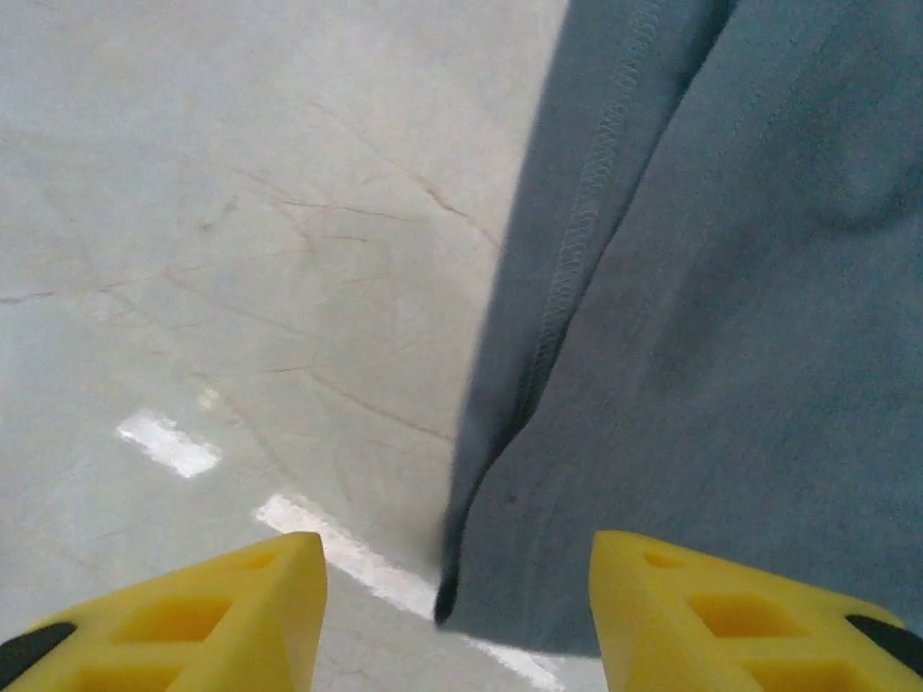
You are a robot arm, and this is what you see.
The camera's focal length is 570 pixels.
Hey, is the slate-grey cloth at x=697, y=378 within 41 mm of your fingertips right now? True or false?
false
